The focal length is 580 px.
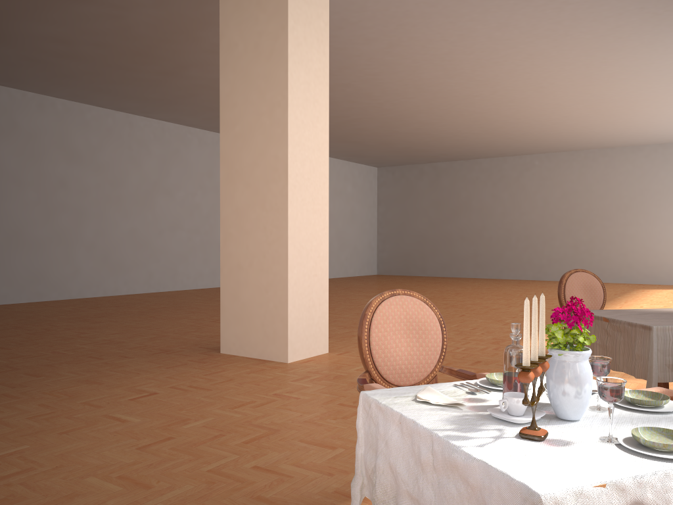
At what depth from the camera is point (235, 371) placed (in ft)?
16.7

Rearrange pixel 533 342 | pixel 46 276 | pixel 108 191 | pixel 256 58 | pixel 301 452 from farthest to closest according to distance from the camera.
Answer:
pixel 108 191 → pixel 46 276 → pixel 256 58 → pixel 301 452 → pixel 533 342

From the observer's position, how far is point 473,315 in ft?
30.4

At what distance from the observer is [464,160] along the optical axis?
19846 millimetres

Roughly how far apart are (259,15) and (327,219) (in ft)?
6.79

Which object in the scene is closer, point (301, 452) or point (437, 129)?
point (301, 452)

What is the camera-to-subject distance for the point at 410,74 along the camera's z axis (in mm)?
9884

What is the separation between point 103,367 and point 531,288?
11934mm

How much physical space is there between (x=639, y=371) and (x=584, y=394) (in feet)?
7.03

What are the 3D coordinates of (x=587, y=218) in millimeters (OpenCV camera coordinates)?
(7598, -1241, 17661)

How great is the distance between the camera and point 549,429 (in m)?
1.38

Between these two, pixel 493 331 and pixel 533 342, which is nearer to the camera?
pixel 533 342

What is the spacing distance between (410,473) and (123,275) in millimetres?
12393

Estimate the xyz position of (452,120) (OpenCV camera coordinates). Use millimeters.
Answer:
(2692, -3223, 13527)

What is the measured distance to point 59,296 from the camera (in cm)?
1162

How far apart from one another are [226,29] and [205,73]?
427 cm

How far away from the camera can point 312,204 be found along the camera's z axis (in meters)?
5.75

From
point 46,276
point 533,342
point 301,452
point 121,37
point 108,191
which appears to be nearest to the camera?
point 533,342

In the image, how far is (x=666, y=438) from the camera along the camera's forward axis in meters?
1.28

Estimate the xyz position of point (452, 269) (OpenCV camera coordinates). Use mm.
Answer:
(4013, 334, 20164)

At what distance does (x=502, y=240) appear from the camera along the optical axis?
62.8 feet

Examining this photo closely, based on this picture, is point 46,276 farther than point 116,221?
No

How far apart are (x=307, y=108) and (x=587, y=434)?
478 centimetres
